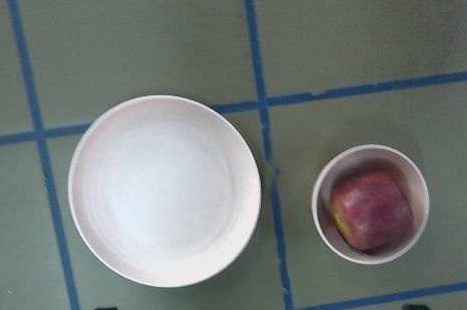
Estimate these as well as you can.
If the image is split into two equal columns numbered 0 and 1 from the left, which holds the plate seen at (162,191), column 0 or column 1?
column 0

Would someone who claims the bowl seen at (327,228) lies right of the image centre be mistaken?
no

